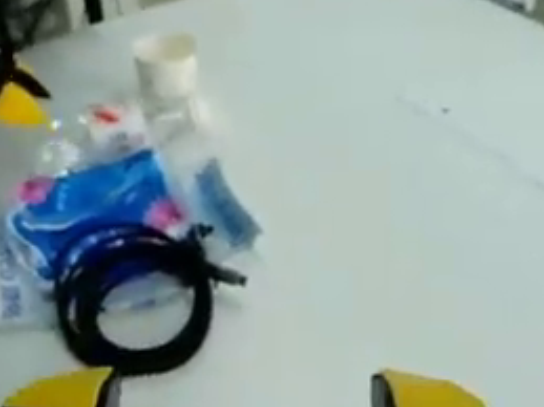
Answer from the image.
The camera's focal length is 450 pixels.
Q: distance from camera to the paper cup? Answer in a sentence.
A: The depth of the paper cup is 16.2 inches.
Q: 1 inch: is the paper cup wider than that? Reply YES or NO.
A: YES
